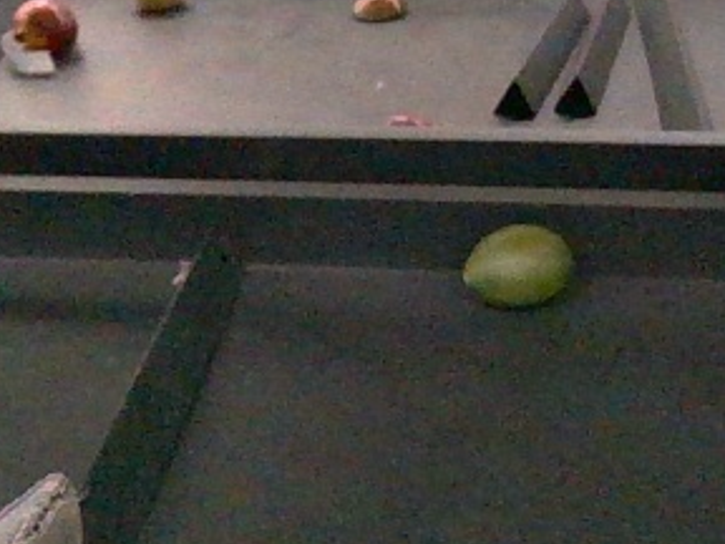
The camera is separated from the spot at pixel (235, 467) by 687 mm.
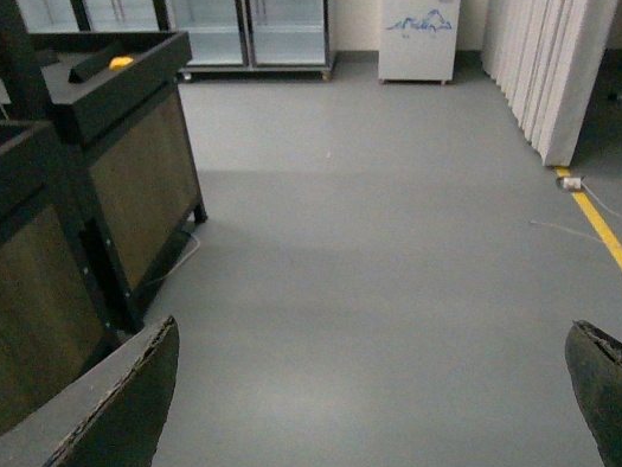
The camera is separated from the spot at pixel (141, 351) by 86 mm.
